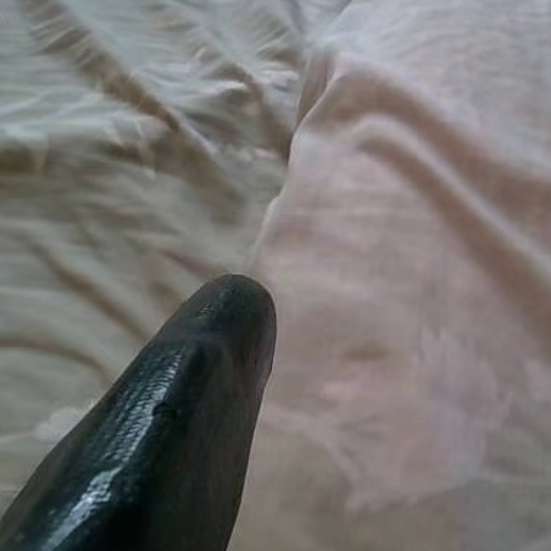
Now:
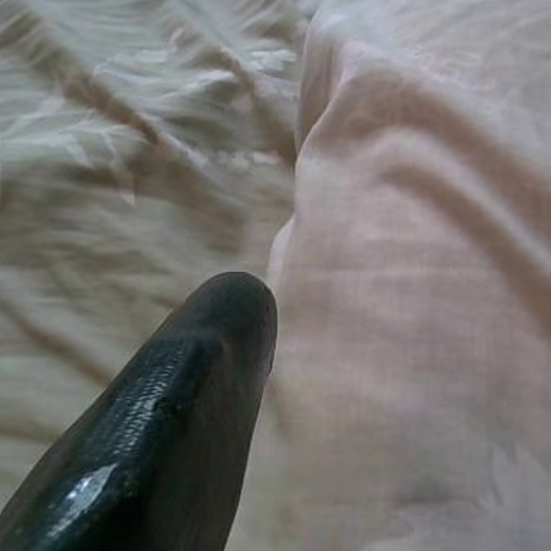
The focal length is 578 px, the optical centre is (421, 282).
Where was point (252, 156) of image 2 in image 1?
[255, 151]
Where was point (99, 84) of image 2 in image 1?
[135, 82]
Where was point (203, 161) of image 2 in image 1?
[214, 150]
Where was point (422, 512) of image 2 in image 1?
[366, 367]
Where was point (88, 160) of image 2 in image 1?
[120, 139]
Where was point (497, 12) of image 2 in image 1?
[459, 41]
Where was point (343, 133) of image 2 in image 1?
[330, 115]
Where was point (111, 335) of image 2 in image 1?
[124, 280]
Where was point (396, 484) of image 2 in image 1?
[348, 348]
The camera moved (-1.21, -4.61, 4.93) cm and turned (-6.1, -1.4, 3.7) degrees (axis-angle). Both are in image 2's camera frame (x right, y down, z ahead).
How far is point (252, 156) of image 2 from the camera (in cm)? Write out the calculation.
Same point in image 1: (255, 151)
Lens distortion: small
Without the rotation = (255, 151) rotated by (6.1, 1.4, -3.7) degrees = (255, 97)
Parallax in y = 97 − 156 = -59 px
Pixels from centre = 97 − 282 = -185 px
Depth = (focal length × move down − pixels from centre × move ahead) / parallax = (578 × (-4.61) − (-185) × 4.93) / (-59) = (-2664.58 − (-912.05)) / (-59) = -1752.53 / (-59) = 29.7 cm
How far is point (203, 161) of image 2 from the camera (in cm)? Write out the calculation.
Same point in image 1: (214, 150)
Lens distortion: small
Without the rotation = (214, 150) rotated by (6.1, 1.4, -3.7) degrees = (214, 99)
Parallax in y = 99 − 161 = -62 px
Pixels from centre = 99 − 282 = -183 px
Depth = (focal length × move down − pixels from centre × move ahead) / parallax = (578 × (-4.61) − (-183) × 4.93) / (-62) = (-2664.58 − (-902.19)) / (-62) = -1762.39 / (-62) = 28.4 cm
